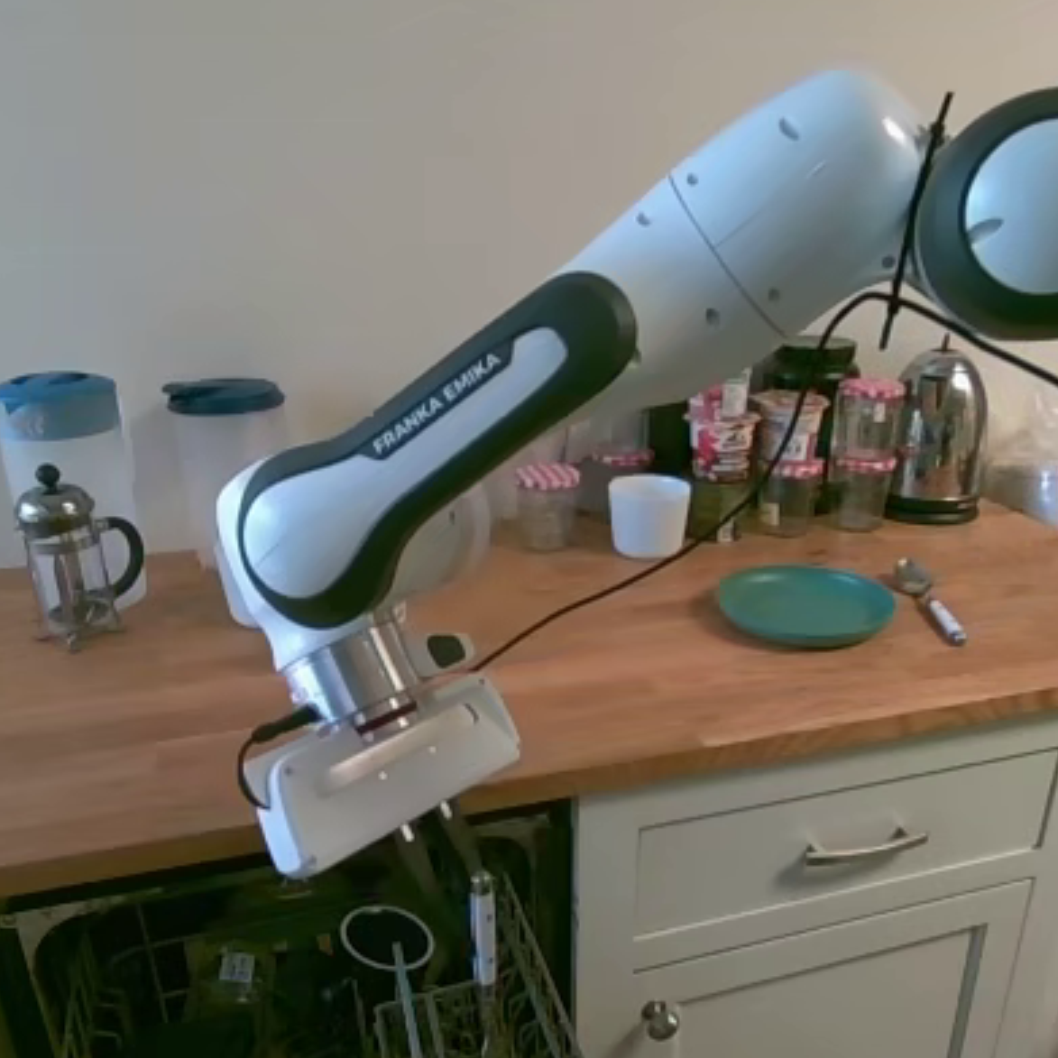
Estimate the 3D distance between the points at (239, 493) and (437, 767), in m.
0.22
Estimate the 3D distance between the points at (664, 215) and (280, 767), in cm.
38.4
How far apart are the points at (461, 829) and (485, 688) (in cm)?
10.2
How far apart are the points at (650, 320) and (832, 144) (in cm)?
11.6
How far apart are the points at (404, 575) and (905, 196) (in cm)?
32.3
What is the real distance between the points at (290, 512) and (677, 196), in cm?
25.7
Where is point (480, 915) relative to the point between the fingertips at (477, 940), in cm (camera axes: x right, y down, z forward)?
0.2, -1.8, -0.4
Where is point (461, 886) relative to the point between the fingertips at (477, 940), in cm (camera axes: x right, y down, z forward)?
-1.1, -3.7, 0.0
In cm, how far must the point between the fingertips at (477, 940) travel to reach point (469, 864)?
5.1
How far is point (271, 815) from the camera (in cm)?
65.8
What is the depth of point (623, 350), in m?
0.54
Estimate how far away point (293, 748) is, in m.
0.67
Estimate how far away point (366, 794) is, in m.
0.69
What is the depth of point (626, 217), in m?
0.56
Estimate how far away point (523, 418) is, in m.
0.54
